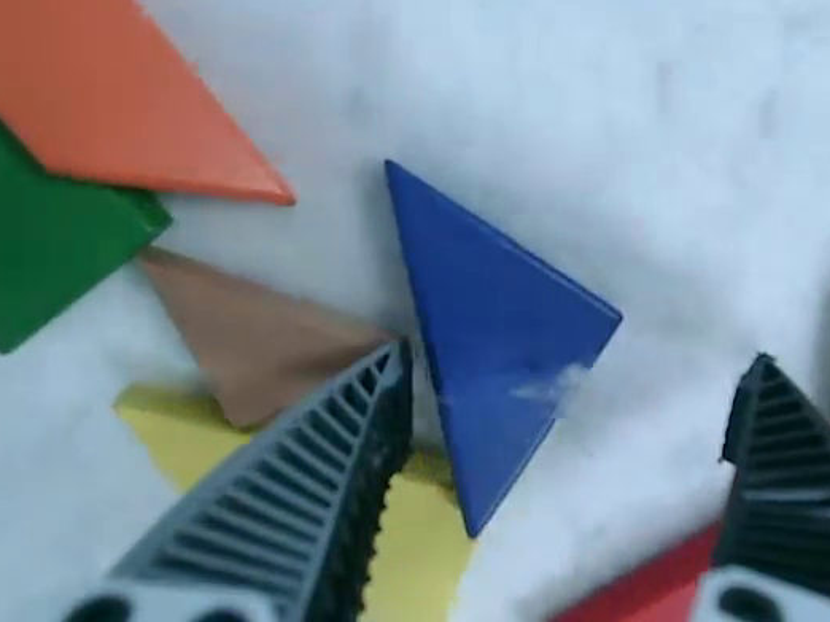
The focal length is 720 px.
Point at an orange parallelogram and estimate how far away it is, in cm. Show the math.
Location: (48, 37)
Opposite edges: (20, 136), (155, 25)
Size in the image = sqrt((155 - 20)^2 + (136 - 25)^2) = 175 px
Actual size ≈ 2.4 cm
Depth = focal length * actual size / size in the image = 720 * 2.4 / 175 = 9.9 cm
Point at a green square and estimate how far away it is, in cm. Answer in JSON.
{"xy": [34, 239], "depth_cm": 11.0}
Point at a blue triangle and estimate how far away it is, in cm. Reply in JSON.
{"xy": [508, 323], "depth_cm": 11.5}
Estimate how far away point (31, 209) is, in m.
0.109
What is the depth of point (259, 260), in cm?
12.2
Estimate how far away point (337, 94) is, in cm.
11.4
